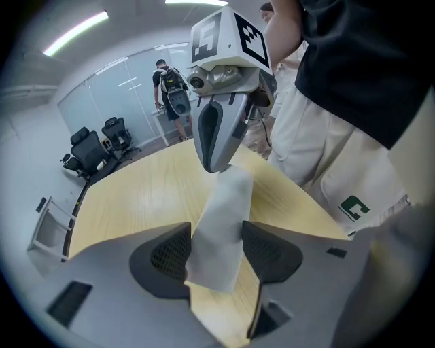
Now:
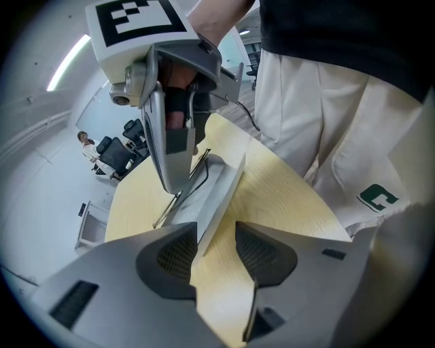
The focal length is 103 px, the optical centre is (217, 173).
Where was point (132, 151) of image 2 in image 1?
[107, 151]
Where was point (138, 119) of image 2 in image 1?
[121, 118]
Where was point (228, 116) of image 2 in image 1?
hidden
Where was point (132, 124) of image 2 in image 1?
[115, 122]
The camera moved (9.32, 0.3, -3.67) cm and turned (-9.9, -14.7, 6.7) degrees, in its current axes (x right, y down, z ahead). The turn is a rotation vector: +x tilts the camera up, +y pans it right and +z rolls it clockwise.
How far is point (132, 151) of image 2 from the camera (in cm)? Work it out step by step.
In image 1: (107, 151)
Lens distortion: too large to triangulate
Depth: about 170.6 cm
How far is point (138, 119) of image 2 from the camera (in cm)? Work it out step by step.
In image 1: (121, 118)
Lens distortion: too large to triangulate
Depth: about 206.9 cm
